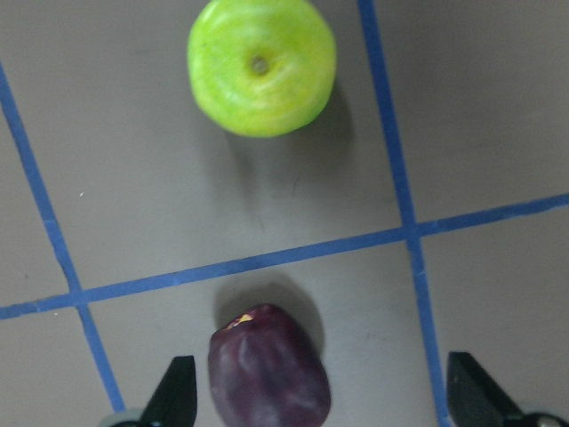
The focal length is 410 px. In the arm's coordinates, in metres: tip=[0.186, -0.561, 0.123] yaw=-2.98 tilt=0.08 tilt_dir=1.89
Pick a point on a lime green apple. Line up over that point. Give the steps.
Lime green apple: at (261, 55)
Spot straight below the gripper: (303, 261)
Gap right in the picture ~ -0.022 m
Gap up in the picture ~ 0.125 m
Picture right, in the arm's axes = (cos(yaw), sin(yaw)) = (cos(-2.98), sin(-2.98)) = (-0.987, -0.161)
Picture up, in the arm's axes = (-sin(yaw), cos(yaw)) = (0.161, -0.987)
Move = gap right * picture right + gap up * picture up = -0.022 * (-0.987, -0.161) + 0.125 * (0.161, -0.987) = (0.042, -0.120) m
New position = tip + move = (0.186, -0.561) + (0.042, -0.120) = (0.228, -0.681) m
Length of the move = sqrt(0.042**2 + (-0.120)**2) = 0.127 m
Lined up to begin with (within 0.02 m)? 0.127 >= 0.02, so no
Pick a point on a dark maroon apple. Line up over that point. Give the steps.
Dark maroon apple: at (268, 374)
Spot straight below the gripper: (303, 261)
Gap right in the picture ~ -0.024 m
Gap up in the picture ~ -0.052 m
Picture right, in the arm's axes = (cos(yaw), sin(yaw)) = (cos(-2.98), sin(-2.98)) = (-0.987, -0.161)
Picture up, in the arm's axes = (-sin(yaw), cos(yaw)) = (0.161, -0.987)
Move = gap right * picture right + gap up * picture up = -0.024 * (-0.987, -0.161) + (-0.052) * (0.161, -0.987) = (0.015, 0.055) m
New position = tip + move = (0.186, -0.561) + (0.015, 0.055) = (0.201, -0.506) m
Length of the move = sqrt(0.015**2 + 0.055**2) = 0.057 m
Lined up to begin with (within 0.02 m)? 0.057 >= 0.02, so no
